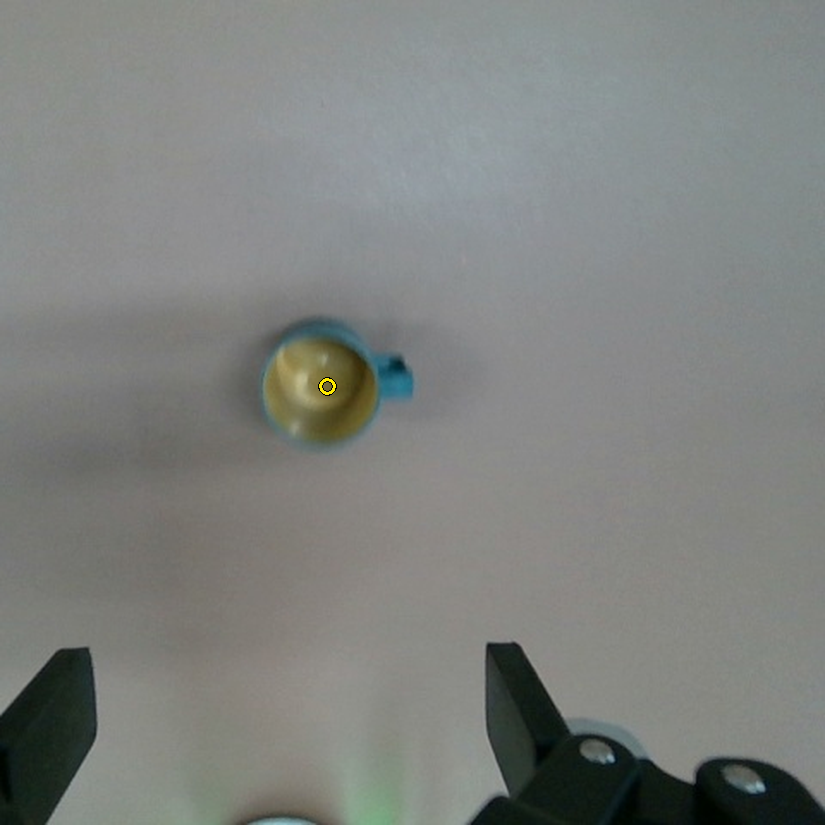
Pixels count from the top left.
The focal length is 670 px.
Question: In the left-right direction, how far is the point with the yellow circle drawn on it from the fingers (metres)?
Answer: right: 0.009 m

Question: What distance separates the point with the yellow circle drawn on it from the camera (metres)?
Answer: 0.535 m

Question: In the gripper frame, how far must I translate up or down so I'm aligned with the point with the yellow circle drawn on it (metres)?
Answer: up: 0.040 m

